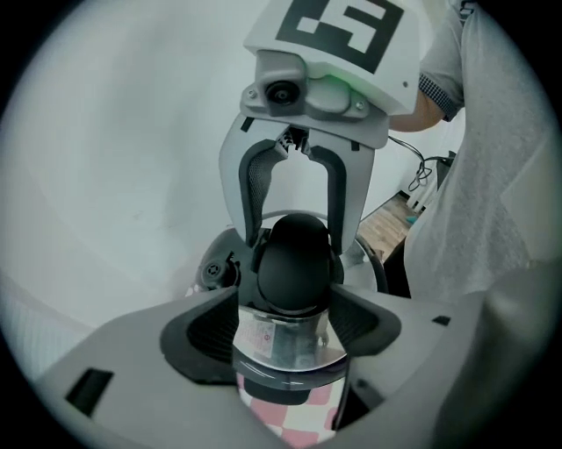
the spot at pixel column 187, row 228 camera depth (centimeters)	42.4
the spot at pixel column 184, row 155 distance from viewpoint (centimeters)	29.2
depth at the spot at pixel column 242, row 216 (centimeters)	12.0
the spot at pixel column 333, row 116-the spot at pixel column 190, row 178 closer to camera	spot at pixel column 333, row 116
